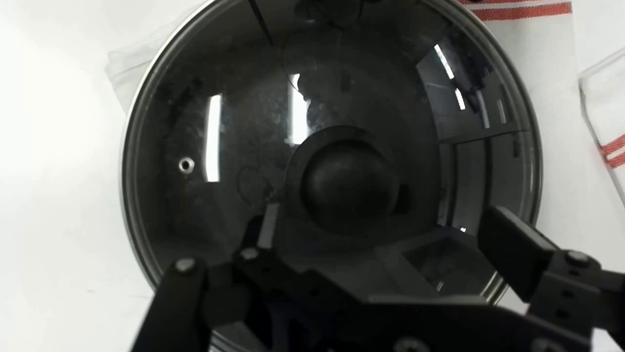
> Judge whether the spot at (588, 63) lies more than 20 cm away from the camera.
yes
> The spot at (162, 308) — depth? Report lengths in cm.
Roughly 9.0 cm from the viewpoint.
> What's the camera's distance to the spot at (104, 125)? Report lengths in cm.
That's 31.6 cm.
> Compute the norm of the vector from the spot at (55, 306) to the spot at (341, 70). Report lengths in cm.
They're about 33.0 cm apart.
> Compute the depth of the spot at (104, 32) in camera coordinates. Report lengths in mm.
Approximately 309 mm.
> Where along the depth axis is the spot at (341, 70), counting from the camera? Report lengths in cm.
Roughly 27.7 cm from the viewpoint.
